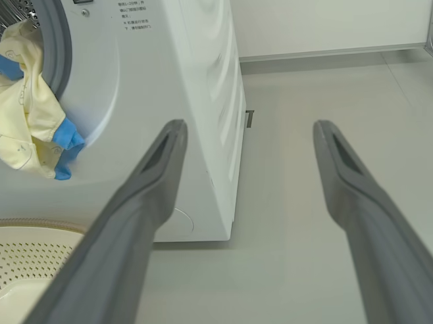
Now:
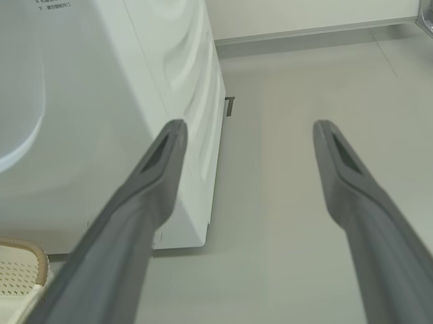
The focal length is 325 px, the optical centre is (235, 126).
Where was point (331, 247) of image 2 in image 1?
[345, 246]
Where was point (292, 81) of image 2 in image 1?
[308, 97]
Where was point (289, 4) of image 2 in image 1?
[308, 28]
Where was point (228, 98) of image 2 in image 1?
[248, 111]
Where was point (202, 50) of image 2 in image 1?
[231, 66]
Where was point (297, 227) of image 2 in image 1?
[314, 228]
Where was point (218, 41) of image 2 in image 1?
[241, 59]
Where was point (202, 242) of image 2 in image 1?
[228, 237]
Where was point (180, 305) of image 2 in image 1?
[208, 291]
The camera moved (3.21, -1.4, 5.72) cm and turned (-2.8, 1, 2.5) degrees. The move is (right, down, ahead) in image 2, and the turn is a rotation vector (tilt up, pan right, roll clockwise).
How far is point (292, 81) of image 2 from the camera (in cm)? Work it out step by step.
In image 1: (308, 97)
Lens distortion: small
Without the rotation = (308, 97) rotated by (2.8, -1, -2.5) degrees = (301, 78)
Disparity in x = 301 - 292 = 9 px, too small to triangulate
Depth by eye: about 78.5 cm
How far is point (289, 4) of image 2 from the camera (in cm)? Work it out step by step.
In image 1: (308, 28)
Lens distortion: small
Without the rotation = (308, 28) rotated by (2.8, -1, -2.5) degrees = (298, 8)
Disparity in x = 298 - 289 = 9 px, too small to triangulate
Depth by eye: about 78.9 cm
